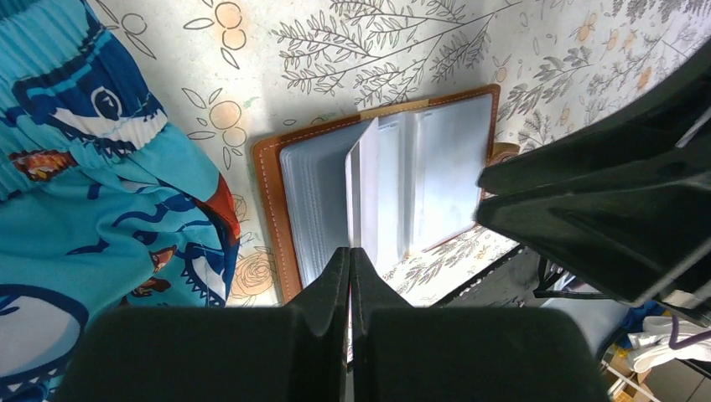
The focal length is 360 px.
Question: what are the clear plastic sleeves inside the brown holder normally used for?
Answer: holding cards

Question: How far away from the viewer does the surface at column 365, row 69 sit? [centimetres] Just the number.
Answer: 17.3

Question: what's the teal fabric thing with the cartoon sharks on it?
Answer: it looks like a piece of kids' clothing with an elastic waistband, probably shorts.

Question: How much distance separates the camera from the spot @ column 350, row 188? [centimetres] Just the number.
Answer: 15.5

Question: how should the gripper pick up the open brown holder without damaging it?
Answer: grip it gently by the stitched brown edge and avoid pulling on the thin plastic sleeves.

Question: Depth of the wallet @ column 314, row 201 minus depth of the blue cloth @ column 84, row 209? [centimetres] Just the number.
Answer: 6.6

